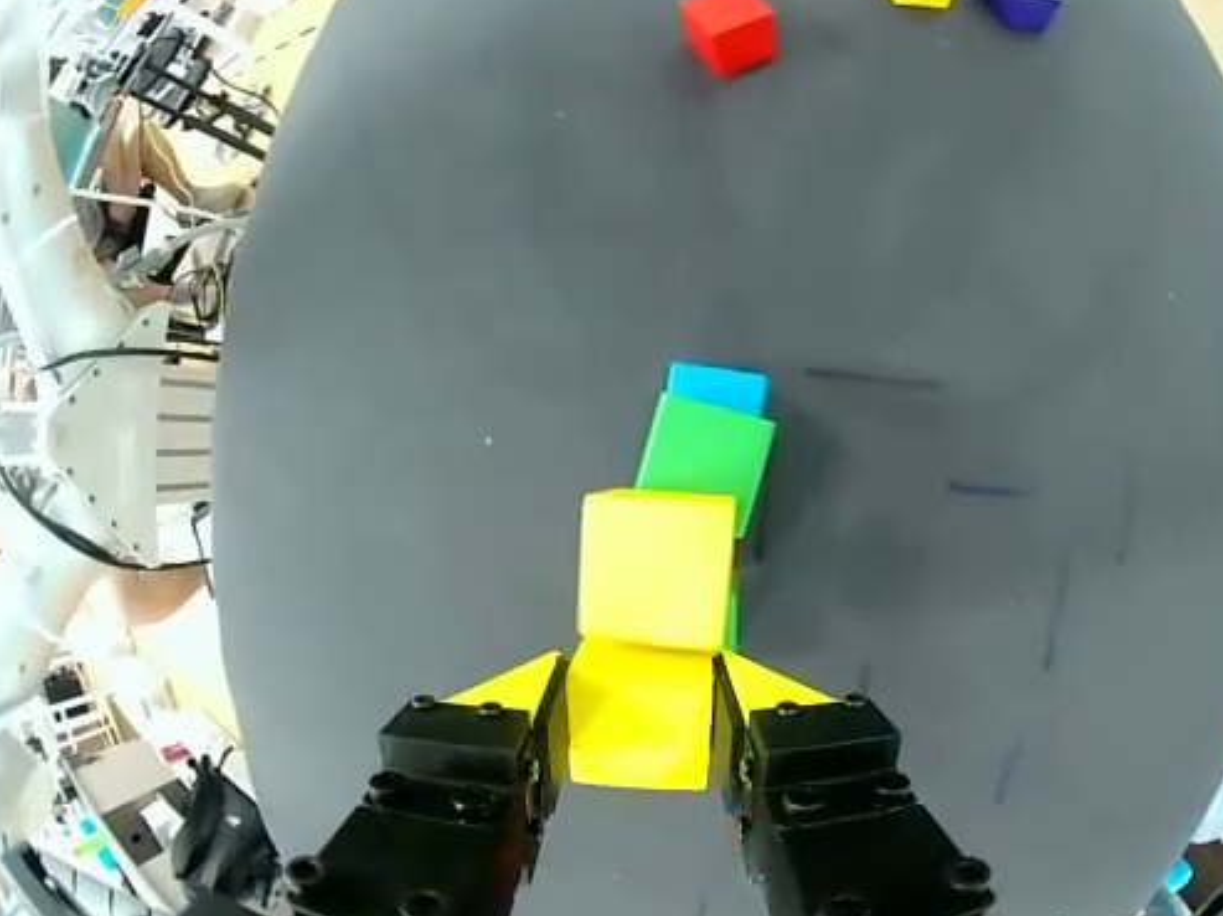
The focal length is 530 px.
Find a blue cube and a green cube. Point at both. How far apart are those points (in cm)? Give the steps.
Blue cube: pixel (733, 388), depth ~ 15.5 cm
Green cube: pixel (705, 448), depth ~ 12.8 cm
Gap in the image plane ~ 2.2 cm
Depth gap = 15.5 - 12.8 = 2.7 cm
Distance = sqrt(gap in the image plane**2 + depth gap**2) = sqrt(2.2**2 + 2.7**2) = 3.5 cm
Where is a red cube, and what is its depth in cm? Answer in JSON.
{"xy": [728, 21], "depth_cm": 14.9}
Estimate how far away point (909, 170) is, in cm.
16.7
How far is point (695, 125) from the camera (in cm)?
18.3
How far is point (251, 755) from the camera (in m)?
0.260
